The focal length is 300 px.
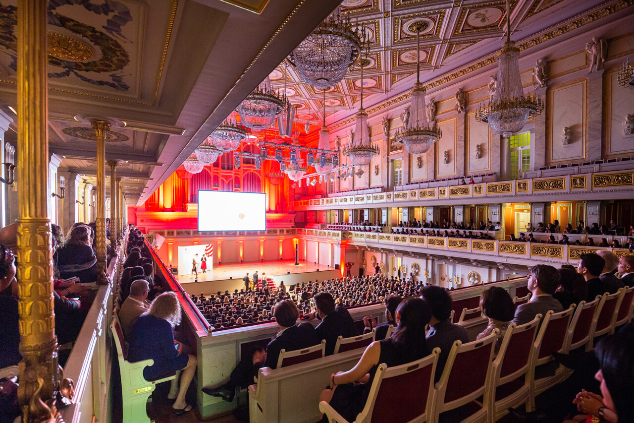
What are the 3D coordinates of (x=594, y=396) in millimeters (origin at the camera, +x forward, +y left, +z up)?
(1657, -1517, -1012)

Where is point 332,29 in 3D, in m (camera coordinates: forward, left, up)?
(4.13, -0.21, 2.49)

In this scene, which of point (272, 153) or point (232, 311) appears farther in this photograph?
point (272, 153)

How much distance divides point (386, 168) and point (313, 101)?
6.55 metres

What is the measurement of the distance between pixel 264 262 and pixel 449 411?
25195mm

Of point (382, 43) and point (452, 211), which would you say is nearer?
point (382, 43)

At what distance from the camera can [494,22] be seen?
11734mm

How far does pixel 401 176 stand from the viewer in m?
19.6

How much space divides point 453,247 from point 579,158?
18.3ft

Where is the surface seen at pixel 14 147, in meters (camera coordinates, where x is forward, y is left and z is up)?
(5.56, 5.55, 1.17)

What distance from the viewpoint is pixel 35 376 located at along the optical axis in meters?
1.17

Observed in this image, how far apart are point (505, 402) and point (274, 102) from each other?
17.6ft

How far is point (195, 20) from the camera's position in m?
2.03

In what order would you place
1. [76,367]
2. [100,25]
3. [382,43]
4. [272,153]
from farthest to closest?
1. [272,153]
2. [382,43]
3. [100,25]
4. [76,367]

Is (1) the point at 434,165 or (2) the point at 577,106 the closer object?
(2) the point at 577,106

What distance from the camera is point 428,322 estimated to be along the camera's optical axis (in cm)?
205

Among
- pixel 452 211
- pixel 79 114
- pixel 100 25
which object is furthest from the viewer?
pixel 452 211

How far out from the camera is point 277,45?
2.00 m

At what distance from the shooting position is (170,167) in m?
7.68

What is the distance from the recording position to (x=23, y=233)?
1178 millimetres

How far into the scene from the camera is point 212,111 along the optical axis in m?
3.27

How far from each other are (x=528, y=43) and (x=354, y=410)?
1580 cm

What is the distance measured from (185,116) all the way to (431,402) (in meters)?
3.65
